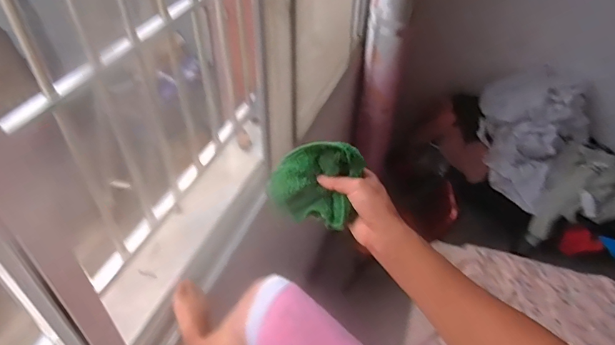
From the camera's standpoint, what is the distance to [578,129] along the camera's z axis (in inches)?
94.70

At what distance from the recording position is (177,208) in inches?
48.41

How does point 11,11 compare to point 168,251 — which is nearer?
point 11,11

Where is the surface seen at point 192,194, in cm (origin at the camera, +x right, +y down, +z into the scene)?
(-34.6, 6.8, 129.8)

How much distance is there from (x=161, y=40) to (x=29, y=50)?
367 millimetres

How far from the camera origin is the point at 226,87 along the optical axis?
1.447 meters

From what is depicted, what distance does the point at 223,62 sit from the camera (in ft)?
4.521

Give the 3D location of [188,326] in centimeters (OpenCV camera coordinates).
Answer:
(-25.0, 32.6, 90.6)

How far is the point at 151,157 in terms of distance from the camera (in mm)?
1130

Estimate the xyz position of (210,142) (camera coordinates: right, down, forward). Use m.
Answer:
(-0.318, -0.099, 1.417)

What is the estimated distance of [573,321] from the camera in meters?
1.660

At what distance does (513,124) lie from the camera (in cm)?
228.8

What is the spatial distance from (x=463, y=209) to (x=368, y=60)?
0.981 meters

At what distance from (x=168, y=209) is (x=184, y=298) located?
1.080ft

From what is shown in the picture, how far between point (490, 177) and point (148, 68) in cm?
197.4

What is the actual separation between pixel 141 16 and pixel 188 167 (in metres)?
0.489

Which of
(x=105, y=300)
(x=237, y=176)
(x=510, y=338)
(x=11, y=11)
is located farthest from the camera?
(x=237, y=176)

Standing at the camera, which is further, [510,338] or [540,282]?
[540,282]

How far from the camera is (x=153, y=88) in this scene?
3.479ft

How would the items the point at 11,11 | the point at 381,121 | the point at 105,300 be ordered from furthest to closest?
the point at 381,121, the point at 105,300, the point at 11,11

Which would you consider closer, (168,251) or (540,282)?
(168,251)

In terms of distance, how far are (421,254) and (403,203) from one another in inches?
75.49

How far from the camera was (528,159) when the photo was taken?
7.498ft
